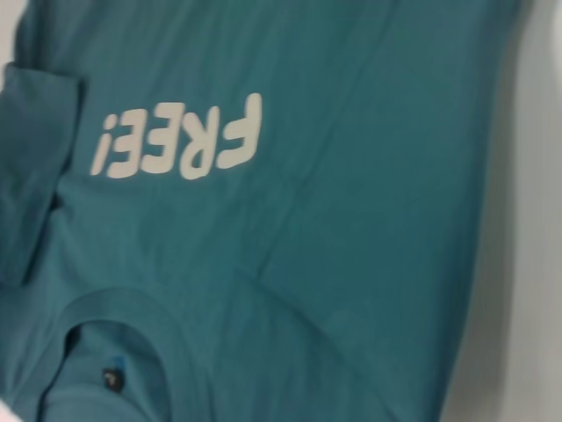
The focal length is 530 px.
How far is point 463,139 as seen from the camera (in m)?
0.25

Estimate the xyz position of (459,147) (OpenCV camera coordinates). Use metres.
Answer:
(0.082, -0.031, 0.252)

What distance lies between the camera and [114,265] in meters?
0.39

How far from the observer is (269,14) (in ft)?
1.17

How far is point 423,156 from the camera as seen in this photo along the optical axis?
262 mm

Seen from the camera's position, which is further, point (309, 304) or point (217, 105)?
point (217, 105)

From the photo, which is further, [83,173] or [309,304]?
[83,173]

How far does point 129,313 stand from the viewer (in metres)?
0.36

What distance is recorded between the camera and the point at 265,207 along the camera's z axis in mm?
316

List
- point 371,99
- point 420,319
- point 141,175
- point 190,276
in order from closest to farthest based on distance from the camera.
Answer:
1. point 420,319
2. point 371,99
3. point 190,276
4. point 141,175

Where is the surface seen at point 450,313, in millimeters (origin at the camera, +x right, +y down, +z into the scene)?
(75, 46, 243)

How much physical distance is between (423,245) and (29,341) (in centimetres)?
32.9

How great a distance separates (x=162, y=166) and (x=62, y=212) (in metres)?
0.11

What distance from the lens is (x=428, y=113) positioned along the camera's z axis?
0.27 meters

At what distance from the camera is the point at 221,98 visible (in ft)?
1.19

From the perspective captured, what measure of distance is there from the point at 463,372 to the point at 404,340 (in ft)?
0.10

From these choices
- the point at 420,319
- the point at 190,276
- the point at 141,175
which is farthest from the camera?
the point at 141,175

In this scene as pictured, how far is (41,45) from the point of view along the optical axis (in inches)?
21.40

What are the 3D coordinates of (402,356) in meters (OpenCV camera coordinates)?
(0.054, 0.067, 0.249)

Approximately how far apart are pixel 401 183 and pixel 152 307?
187 mm

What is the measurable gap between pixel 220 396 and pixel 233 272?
0.07 metres

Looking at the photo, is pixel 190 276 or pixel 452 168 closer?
pixel 452 168

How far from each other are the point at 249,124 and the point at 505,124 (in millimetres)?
157
